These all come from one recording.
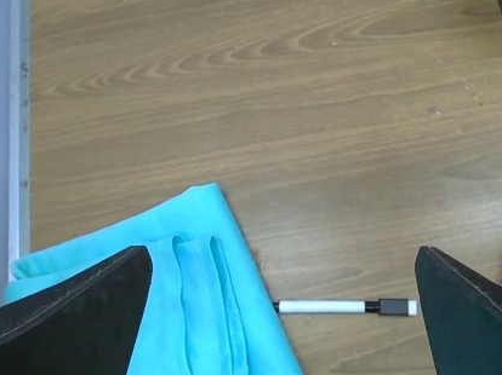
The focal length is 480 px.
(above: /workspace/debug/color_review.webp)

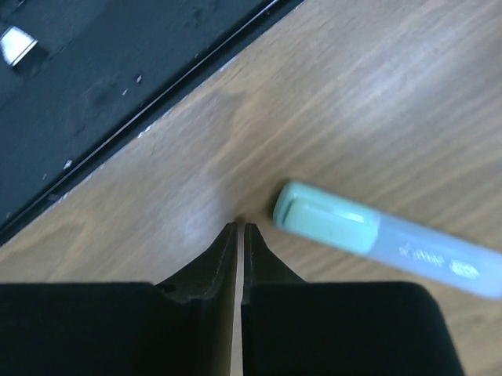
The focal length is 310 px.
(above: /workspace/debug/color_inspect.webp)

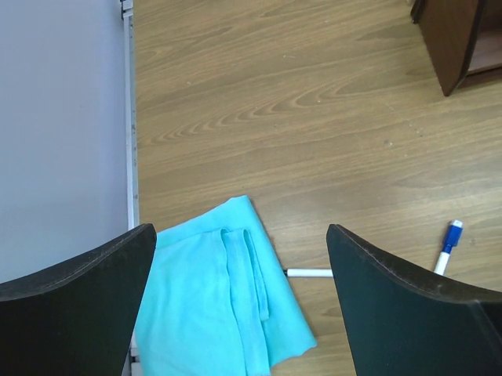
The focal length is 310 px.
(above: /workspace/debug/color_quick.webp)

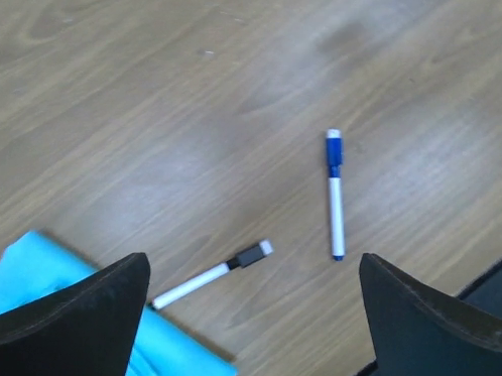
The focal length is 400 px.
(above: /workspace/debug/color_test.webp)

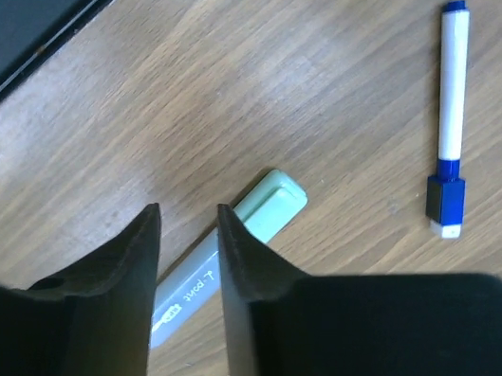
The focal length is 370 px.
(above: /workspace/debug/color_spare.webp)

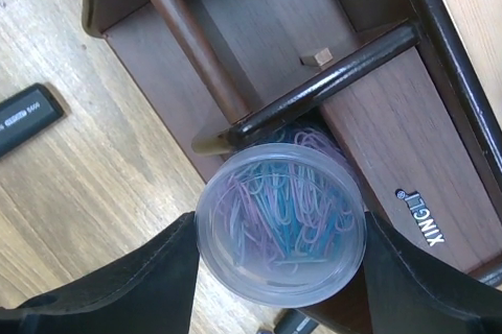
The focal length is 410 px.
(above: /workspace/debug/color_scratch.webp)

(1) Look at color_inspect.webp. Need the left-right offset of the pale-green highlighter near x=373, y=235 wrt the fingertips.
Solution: 6.0 cm right
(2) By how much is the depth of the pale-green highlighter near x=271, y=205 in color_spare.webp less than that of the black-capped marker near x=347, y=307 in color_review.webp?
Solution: 19.4 cm
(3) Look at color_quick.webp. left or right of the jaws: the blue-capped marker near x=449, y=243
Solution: right
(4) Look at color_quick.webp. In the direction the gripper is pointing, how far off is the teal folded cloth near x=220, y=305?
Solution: roughly 5.1 cm
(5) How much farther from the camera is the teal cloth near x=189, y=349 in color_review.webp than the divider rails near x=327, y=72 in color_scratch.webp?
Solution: 21.2 cm
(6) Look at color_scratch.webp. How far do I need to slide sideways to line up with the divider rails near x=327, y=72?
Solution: 1.6 cm right
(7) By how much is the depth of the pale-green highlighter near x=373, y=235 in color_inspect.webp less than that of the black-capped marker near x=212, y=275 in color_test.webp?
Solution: 18.9 cm
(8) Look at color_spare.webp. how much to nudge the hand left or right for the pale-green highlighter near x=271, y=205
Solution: 3.9 cm right
